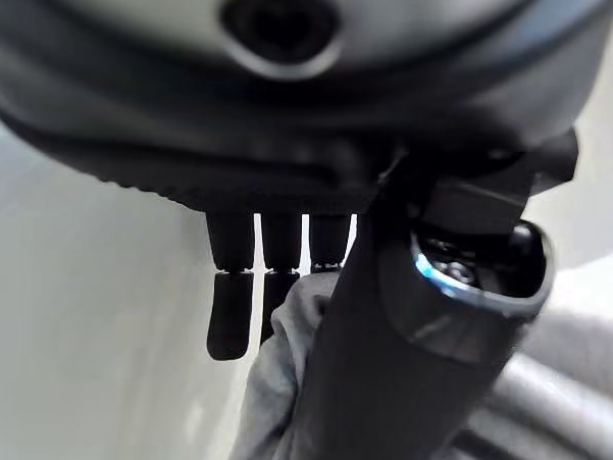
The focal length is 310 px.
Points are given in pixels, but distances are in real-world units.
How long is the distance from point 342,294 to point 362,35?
2.01 inches

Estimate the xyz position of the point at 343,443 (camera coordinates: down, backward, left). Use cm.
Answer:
(5.4, -7.5, -0.9)

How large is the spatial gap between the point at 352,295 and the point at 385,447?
0.127 feet

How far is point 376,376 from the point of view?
66mm

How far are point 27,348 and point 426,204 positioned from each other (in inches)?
6.07

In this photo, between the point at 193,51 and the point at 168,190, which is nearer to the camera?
the point at 193,51

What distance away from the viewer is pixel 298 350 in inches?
3.80

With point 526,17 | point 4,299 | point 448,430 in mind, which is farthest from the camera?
point 4,299

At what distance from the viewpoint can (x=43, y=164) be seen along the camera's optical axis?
0.138m

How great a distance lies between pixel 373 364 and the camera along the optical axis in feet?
0.216

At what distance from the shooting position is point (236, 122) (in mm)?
55

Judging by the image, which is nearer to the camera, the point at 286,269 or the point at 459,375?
the point at 459,375

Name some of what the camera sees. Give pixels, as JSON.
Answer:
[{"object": "cloth", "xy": [283, 388]}]

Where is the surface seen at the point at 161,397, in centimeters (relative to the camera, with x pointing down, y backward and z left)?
(7.9, -14.7, 6.8)

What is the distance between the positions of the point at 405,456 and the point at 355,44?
0.286 feet

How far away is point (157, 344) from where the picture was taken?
0.147m

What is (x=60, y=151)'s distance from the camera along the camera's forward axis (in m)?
0.061

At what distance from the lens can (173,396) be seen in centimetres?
15.1
